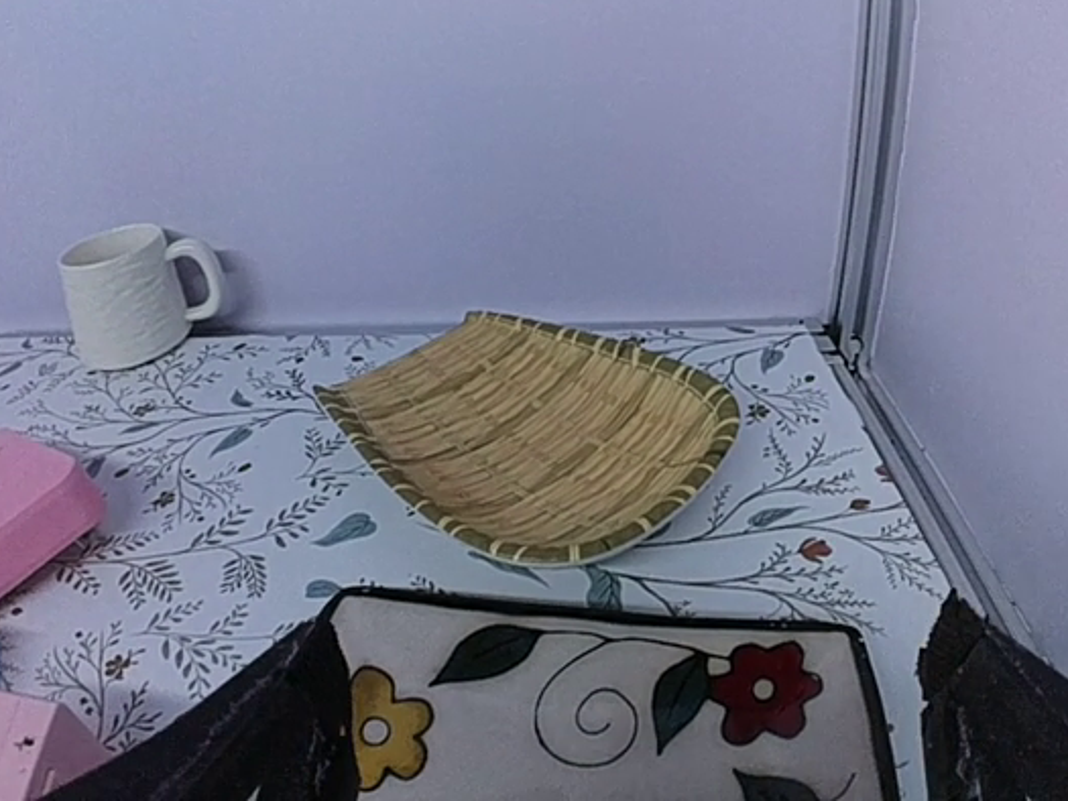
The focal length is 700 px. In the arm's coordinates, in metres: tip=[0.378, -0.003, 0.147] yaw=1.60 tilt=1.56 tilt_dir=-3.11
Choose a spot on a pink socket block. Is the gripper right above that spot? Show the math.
Pink socket block: pixel (39, 501)
Going straight down, the gripper lands: below the image
Error right in the image ≈ -0.276 m
Error up in the image ≈ 0.112 m
Image right, in the arm's axes = (cos(yaw), sin(yaw)) = (cos(1.60), sin(1.60)) = (-0.029, 1.000)
Image up, in the arm's axes = (-sin(yaw), cos(yaw)) = (-1.000, -0.029)
Move = error right × image right + error up × image up = -0.276 × (-0.029, 1.000) + 0.112 × (-1.000, -0.029) = (-0.104, -0.279) m
New position = tip + move = (0.378, -0.003) + (-0.104, -0.279) = (0.274, -0.282) m
Distance to move = √((-0.104)² + (-0.279)²) = 0.298 m
Lined up (within 0.02 m)? 0.298 ≥ 0.02, so no
